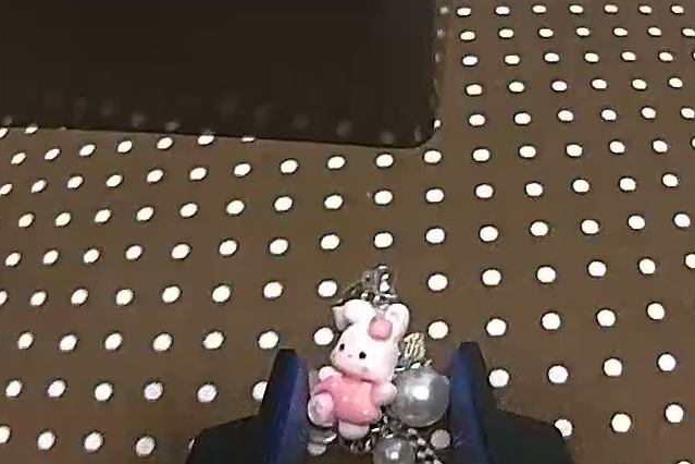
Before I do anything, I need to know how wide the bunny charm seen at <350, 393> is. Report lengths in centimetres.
1.2 cm
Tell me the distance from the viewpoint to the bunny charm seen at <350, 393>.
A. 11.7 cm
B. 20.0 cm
A
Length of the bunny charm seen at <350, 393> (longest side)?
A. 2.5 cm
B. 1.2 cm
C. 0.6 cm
A
